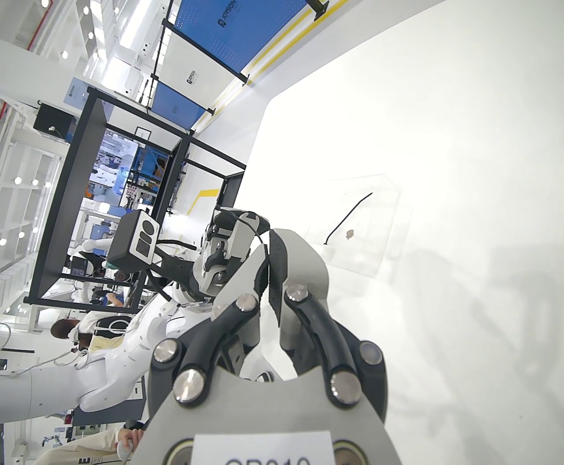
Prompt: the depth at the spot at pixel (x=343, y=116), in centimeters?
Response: 37.3 cm

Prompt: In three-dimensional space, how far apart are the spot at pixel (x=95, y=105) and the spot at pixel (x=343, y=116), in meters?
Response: 0.845 m

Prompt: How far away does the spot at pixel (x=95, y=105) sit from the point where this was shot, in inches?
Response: 27.7 in

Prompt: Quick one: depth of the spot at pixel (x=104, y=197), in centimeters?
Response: 359.0 cm

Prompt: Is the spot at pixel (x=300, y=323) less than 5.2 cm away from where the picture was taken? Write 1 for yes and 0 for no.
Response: 0

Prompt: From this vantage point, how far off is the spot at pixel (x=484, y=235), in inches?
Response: 7.1 in

